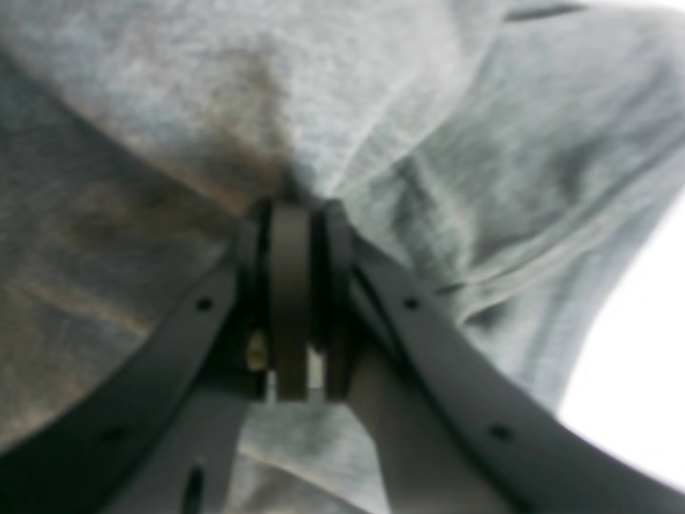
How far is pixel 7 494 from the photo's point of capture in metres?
0.046

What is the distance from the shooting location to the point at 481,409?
62mm

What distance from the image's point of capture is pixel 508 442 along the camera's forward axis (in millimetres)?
57

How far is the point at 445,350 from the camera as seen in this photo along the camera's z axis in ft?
0.241

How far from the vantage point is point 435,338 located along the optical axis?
0.076m

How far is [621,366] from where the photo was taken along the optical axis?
19.7 cm

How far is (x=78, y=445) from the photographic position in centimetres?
5.3

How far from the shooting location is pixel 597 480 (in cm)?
5.3
